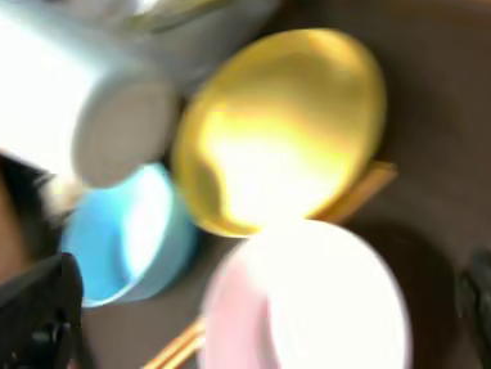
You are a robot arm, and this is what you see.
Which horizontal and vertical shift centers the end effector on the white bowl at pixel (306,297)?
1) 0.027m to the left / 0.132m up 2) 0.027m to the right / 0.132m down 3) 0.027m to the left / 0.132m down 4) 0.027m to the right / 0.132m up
2)
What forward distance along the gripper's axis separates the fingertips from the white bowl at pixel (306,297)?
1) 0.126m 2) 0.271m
1)
